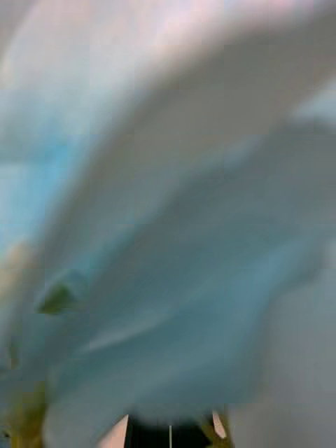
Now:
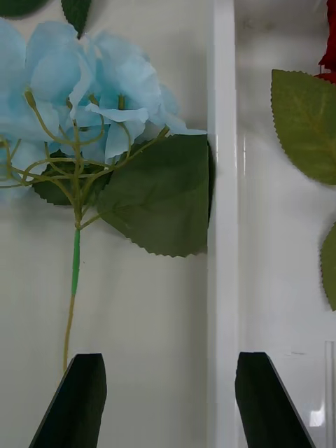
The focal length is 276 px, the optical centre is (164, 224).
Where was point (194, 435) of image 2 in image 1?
out of view
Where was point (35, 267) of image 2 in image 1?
out of view
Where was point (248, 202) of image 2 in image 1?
out of view
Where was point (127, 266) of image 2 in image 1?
out of view
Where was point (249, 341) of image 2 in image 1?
out of view
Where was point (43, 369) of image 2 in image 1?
out of view
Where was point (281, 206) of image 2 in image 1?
out of view
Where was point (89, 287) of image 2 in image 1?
out of view
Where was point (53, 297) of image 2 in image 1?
out of view
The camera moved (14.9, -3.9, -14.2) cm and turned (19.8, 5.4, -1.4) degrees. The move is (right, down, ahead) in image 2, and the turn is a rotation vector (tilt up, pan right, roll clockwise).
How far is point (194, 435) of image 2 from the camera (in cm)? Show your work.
In image 1: out of view, so can't triangulate
Depth: about 18.9 cm
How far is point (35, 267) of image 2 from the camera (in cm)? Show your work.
In image 1: out of view, so can't triangulate
Depth: about 21.6 cm
